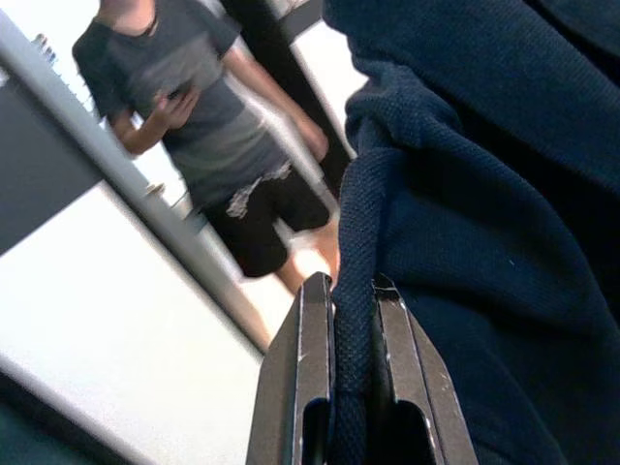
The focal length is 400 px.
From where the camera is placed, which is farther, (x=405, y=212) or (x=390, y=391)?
(x=405, y=212)

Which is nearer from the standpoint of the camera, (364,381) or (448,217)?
(364,381)

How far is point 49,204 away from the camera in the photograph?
719 mm

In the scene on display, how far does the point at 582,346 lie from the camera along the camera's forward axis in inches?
4.13

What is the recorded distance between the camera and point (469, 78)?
0.097 m

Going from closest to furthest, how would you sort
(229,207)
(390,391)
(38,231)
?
1. (390,391)
2. (38,231)
3. (229,207)

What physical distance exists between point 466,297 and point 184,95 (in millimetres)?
943

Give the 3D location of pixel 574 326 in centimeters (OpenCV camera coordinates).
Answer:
(7.0, 2.5, 10.2)

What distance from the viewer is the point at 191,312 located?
85.4 centimetres

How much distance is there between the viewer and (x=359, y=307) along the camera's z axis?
3.09 inches

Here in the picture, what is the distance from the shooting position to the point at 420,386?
65 mm

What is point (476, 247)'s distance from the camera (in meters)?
0.104

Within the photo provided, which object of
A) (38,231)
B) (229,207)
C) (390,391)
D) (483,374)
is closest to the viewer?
(390,391)

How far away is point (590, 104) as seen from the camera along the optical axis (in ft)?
0.299

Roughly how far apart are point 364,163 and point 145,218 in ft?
2.751

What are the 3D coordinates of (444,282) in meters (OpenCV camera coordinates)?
(0.035, 0.013, 0.103)

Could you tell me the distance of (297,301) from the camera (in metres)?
0.079

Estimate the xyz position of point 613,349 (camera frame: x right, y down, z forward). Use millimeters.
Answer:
(81, 32, 104)

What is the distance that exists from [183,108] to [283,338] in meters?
0.942

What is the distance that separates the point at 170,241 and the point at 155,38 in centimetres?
47.0

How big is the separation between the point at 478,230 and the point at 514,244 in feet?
0.034

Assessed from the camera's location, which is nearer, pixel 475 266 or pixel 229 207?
pixel 475 266

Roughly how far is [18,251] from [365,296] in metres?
0.775
